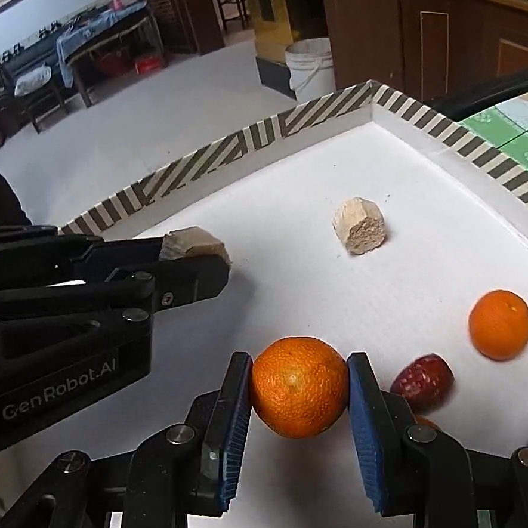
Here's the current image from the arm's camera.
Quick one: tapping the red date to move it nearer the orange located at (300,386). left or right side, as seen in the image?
right

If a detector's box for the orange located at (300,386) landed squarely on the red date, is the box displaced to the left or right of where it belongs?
right

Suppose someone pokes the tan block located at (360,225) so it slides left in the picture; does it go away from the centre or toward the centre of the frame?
toward the centre

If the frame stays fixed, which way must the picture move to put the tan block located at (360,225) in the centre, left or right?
left

